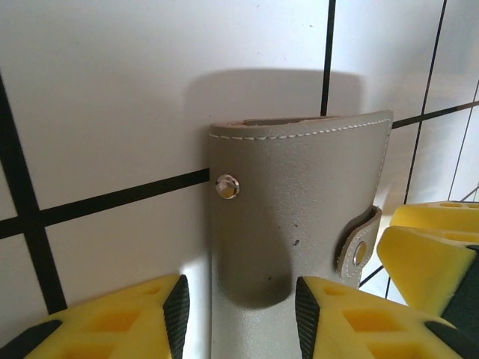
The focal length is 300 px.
### How far left/right must the TCP travel to sit in line with the shut card holder located at (299,194)? Report lengths in cm.
1.6 centimetres right

### wrist camera vertical offset from the gripper's centerline to the shut card holder located at (299,194)
Report lengths in cm.
3.2 centimetres up

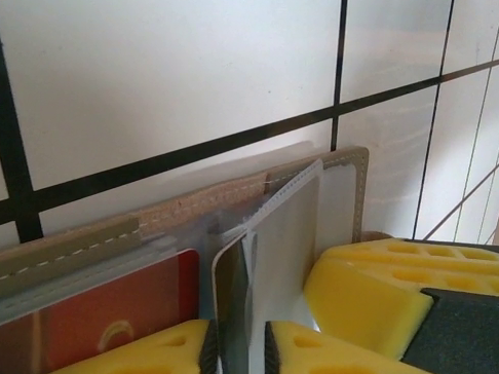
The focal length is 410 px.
### wrist camera vertical offset from the gripper's centerline to the thin dark card located at (230,290)
Report lengths in cm.
1.1 centimetres up

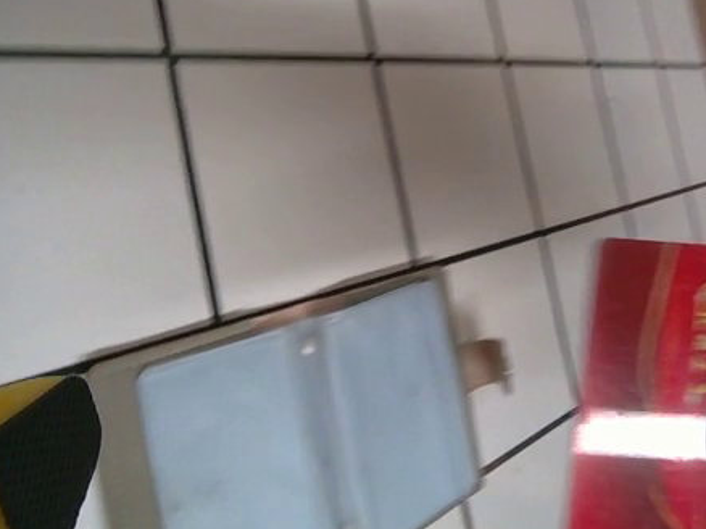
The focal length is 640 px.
### wrist camera vertical offset from the gripper's centerline to the holder located at (292,423)
Report lengths in cm.
11.0 centimetres down

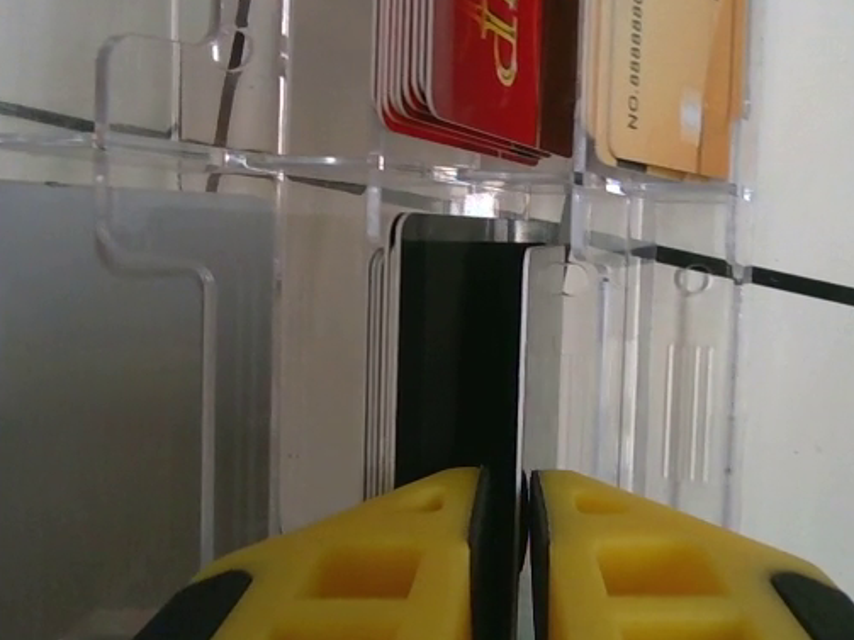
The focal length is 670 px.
### wrist camera vertical offset from the gripper's centerline to the black card located at (455,357)
Report lengths in cm.
2.0 centimetres up

